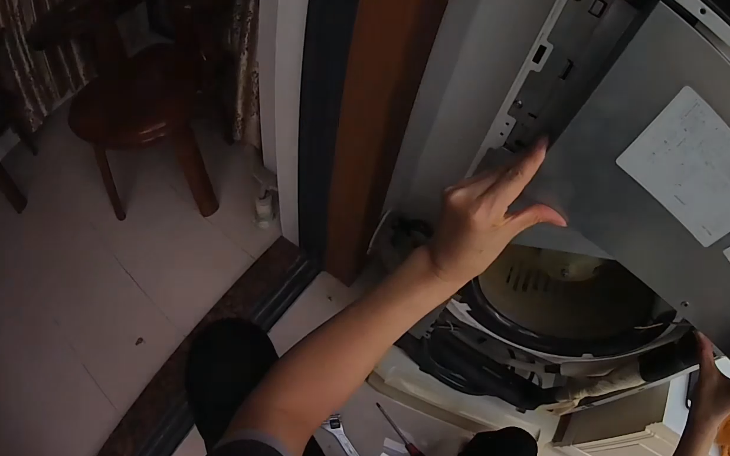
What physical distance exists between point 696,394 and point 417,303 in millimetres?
347

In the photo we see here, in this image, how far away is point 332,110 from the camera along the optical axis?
561mm

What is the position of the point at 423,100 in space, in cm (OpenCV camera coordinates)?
(11.8, -27.5, 74.1)

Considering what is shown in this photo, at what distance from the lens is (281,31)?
52.3 cm

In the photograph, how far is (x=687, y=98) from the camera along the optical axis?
6.16 inches

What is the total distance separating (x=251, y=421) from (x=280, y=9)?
561 millimetres

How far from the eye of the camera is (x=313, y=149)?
0.656 m

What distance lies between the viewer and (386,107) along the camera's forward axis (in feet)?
1.651

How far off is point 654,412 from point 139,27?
1.601m

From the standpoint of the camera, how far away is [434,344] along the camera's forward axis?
779 mm

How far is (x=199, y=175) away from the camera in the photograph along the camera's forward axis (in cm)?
102.5

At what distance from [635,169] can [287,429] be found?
353 mm

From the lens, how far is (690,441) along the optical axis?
223mm

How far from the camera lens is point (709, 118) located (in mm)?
152

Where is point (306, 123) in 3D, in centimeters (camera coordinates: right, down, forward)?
(-10.6, -18.6, 62.3)

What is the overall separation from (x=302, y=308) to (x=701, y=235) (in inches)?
31.85

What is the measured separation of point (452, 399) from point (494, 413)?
114 millimetres

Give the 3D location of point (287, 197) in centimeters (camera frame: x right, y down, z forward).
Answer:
(-18.6, -7.5, 85.8)
